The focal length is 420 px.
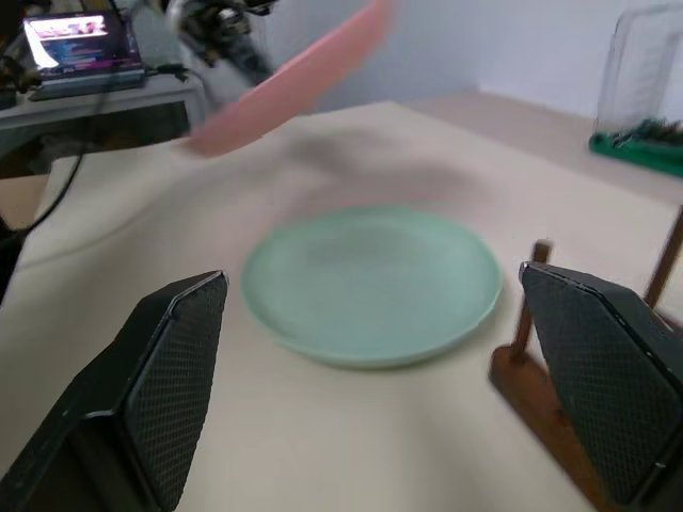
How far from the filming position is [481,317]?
0.269 meters

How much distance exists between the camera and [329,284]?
331 millimetres

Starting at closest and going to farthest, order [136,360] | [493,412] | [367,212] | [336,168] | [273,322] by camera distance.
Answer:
[136,360]
[493,412]
[273,322]
[367,212]
[336,168]

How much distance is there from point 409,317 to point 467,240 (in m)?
0.097

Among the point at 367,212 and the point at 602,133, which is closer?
the point at 367,212

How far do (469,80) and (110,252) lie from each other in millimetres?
759

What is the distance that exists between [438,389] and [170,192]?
39.0cm

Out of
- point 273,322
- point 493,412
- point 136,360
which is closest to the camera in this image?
point 136,360

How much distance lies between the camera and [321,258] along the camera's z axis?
361 millimetres

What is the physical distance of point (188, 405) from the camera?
74 mm

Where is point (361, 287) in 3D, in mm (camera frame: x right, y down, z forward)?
(19, 24, 324)

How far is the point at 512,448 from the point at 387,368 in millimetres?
79

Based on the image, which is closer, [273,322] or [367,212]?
[273,322]

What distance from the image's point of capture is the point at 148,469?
0.061 meters

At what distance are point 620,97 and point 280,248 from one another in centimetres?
49.6

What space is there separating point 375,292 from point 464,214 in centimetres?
15.0

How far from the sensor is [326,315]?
0.299 m

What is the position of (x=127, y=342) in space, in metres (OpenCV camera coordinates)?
(-0.032, 0.013, 0.065)

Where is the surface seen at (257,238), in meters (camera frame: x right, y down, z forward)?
(-0.074, -0.017, 0.399)

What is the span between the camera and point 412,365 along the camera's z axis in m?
0.258

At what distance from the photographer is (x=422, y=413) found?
9.05 inches

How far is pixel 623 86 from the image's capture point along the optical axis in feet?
1.747

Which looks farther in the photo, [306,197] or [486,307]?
[306,197]
